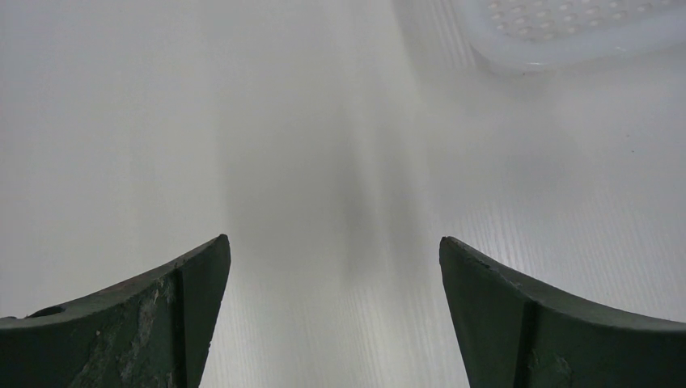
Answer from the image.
### Could you estimate how far the spot at x=374, y=177 is from the camera, in inches? Round it.
Around 11 inches.

### Could you estimate how far the spot at x=476, y=31 is from the camera, in inches? Round it.
Around 7 inches.

### Could you estimate how far the spot at x=59, y=95 is from the camera, in inches? Round it.
Around 14 inches.

